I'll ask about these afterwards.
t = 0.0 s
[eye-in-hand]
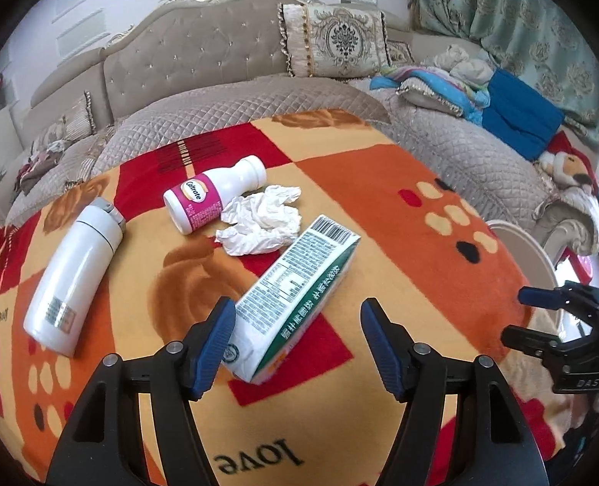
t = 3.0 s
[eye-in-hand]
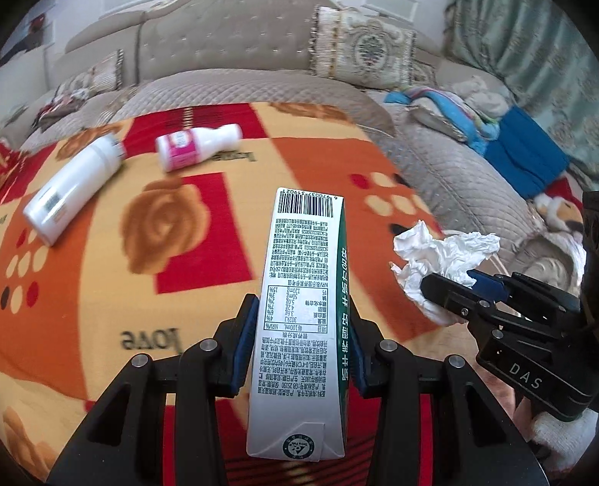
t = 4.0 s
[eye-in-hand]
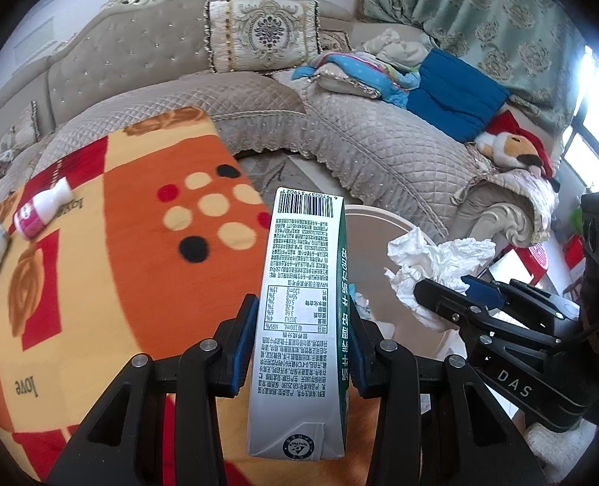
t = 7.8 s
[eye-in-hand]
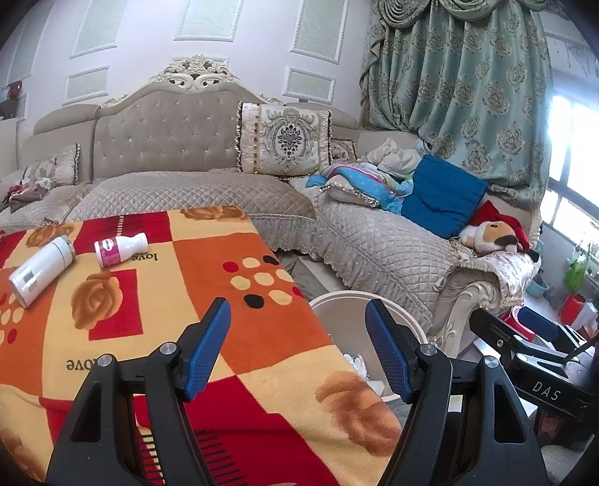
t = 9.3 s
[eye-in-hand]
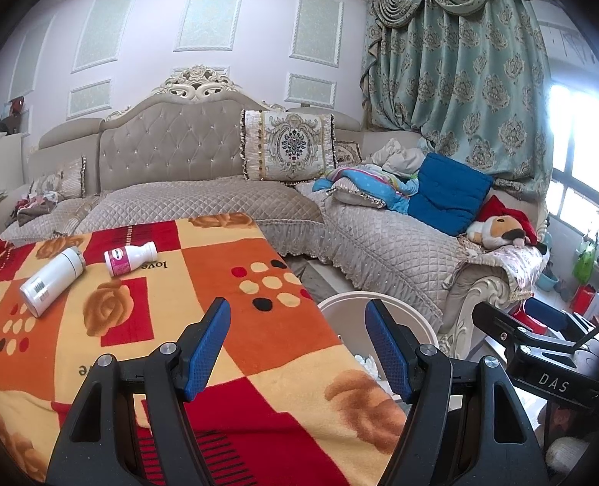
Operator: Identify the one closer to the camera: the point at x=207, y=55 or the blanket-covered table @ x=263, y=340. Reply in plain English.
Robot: The blanket-covered table @ x=263, y=340 is closest.
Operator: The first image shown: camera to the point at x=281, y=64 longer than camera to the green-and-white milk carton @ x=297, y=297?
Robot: yep
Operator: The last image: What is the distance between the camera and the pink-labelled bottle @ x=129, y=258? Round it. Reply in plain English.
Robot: Somewhere near 0.35 m.
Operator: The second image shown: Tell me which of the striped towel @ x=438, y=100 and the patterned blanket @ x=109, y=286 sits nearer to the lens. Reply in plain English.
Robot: the patterned blanket
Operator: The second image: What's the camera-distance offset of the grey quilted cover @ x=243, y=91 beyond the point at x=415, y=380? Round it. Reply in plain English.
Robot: 0.78 m.
